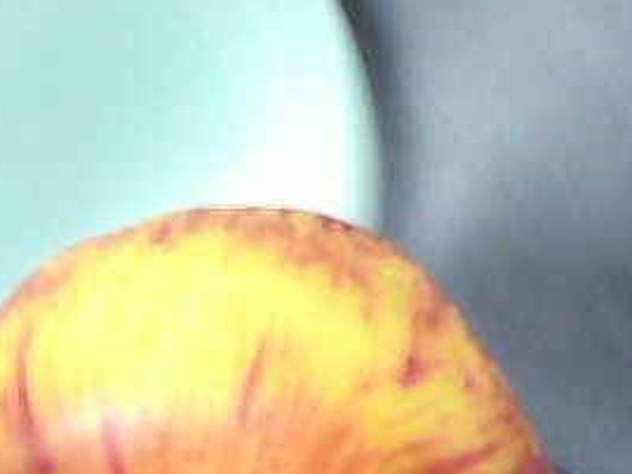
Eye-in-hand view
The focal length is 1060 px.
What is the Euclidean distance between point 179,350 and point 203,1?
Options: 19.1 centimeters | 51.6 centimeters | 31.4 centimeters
19.1 centimeters
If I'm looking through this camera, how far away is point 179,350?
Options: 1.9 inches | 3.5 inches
3.5 inches
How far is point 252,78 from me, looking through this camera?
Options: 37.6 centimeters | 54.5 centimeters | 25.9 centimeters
25.9 centimeters
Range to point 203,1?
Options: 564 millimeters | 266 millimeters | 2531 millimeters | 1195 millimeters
266 millimeters
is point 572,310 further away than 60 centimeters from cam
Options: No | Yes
No
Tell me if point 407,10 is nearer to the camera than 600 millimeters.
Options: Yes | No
Yes
